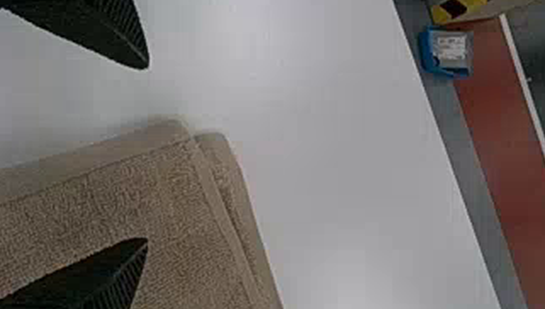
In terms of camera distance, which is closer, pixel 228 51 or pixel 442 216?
pixel 228 51

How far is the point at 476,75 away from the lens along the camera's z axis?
2.106 m

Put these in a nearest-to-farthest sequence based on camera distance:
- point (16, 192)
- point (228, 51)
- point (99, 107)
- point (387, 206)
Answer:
point (16, 192) < point (99, 107) < point (228, 51) < point (387, 206)

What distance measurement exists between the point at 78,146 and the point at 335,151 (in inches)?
7.31

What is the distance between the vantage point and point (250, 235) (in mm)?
247

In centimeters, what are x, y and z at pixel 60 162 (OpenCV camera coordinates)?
(-11.0, 0.4, 19.5)

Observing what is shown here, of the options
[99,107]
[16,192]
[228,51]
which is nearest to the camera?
[16,192]

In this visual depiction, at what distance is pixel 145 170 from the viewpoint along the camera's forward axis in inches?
8.45

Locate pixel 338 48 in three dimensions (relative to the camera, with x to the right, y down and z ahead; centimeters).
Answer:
(6.0, -9.5, 32.7)

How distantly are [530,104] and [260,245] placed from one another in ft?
9.406

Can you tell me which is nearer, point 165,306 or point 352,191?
point 165,306

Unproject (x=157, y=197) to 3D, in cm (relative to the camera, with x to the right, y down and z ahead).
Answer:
(-6.7, 2.5, 21.7)

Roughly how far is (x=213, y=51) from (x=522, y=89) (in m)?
2.799

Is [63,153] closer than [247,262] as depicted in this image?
Yes

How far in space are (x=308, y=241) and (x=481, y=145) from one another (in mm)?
2070

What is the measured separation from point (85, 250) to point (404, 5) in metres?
1.972

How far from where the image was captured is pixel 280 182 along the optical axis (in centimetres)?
27.0

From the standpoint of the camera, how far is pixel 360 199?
0.309 m

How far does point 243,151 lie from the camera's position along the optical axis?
0.846ft

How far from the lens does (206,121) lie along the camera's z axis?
0.247 metres

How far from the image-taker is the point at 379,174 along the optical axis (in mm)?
326

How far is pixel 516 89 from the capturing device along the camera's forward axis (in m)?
2.369

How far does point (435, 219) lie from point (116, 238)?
29.2cm
